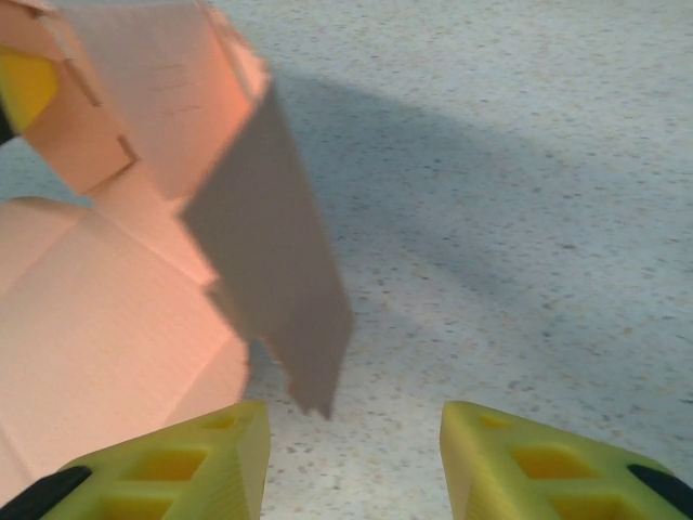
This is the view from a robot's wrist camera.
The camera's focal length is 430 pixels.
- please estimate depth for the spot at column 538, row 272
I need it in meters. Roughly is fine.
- 0.26 meters
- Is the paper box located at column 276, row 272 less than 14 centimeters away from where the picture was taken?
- yes
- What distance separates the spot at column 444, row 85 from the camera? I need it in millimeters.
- 348 millimeters
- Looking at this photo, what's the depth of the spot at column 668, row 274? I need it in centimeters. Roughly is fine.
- 25 centimeters
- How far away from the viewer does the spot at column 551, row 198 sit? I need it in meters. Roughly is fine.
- 0.28 meters
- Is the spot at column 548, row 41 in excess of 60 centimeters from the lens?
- no
